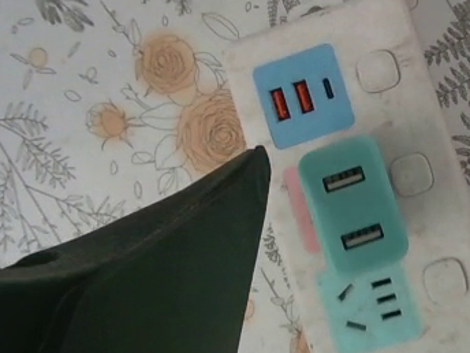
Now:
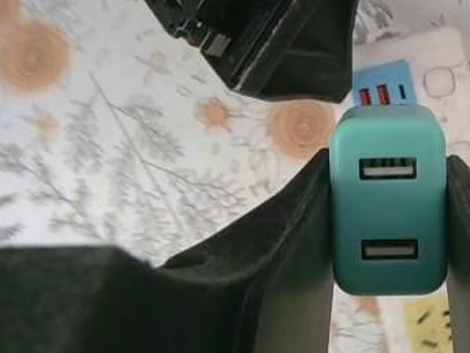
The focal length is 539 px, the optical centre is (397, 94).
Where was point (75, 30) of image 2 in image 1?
out of view
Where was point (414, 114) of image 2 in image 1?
moved
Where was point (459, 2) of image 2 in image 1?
out of view
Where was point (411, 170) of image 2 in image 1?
moved
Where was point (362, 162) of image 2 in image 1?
moved
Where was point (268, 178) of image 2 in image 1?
hidden
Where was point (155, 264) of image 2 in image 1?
on the gripper
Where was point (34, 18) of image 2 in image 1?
out of view
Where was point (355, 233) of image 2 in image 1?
on the gripper
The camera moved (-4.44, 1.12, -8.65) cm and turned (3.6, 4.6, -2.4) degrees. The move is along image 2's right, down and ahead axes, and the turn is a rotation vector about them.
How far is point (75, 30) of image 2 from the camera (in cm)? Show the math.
Match in image 1: out of view, so can't triangulate
Depth: about 33.0 cm
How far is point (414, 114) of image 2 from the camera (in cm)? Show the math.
Match in image 1: it moved, so can't triangulate
Depth: about 12.3 cm
